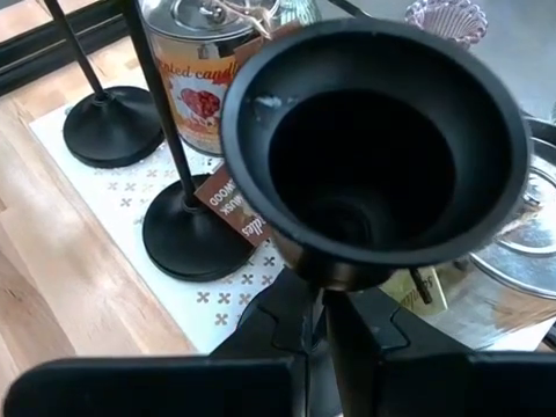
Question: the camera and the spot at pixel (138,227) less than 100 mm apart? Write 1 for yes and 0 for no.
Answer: 0

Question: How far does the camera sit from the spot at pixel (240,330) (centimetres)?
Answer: roughly 7 cm

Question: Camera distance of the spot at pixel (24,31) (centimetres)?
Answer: roughly 54 cm

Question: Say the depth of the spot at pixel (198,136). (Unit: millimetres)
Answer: roughly 228 mm

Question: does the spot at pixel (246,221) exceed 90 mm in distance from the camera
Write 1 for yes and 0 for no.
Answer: 1

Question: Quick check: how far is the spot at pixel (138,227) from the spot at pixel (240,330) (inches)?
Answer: roughly 7 in

